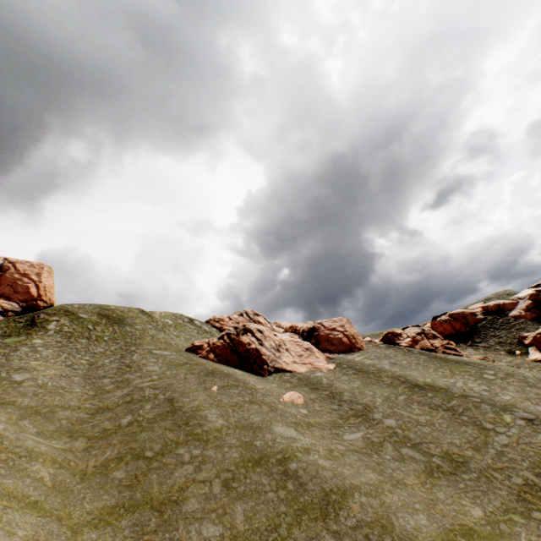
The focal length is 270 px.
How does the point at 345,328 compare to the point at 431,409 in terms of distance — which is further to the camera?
the point at 345,328

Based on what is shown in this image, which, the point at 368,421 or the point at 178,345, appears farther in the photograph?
the point at 178,345

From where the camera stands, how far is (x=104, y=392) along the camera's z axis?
22453 mm

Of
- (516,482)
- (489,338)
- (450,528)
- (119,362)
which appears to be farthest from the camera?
(489,338)

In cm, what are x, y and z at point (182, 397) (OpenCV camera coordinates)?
(-695, 1001, 2128)

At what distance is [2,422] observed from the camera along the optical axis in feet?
50.2

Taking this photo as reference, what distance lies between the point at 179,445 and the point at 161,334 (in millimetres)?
28623

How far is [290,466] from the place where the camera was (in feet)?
47.4

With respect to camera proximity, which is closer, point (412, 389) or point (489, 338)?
point (412, 389)

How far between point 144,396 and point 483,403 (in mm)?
27308

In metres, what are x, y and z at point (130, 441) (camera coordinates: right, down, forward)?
(-8.35, 10.21, 16.14)

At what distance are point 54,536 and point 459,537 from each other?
52.4 ft

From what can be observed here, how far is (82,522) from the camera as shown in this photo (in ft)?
35.6

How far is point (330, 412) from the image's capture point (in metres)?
22.3

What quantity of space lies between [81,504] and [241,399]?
11.8 meters

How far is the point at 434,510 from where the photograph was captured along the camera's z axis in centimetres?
1262

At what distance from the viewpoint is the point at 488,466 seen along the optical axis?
15.9 meters

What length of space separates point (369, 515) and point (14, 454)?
1657 cm

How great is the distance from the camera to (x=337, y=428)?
66.1ft

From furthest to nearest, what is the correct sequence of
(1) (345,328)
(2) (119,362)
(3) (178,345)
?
(1) (345,328), (3) (178,345), (2) (119,362)

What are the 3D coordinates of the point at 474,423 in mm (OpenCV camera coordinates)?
(14846, 11096, 19672)

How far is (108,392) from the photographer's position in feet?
73.6

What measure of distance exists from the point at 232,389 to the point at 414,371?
65.2 feet
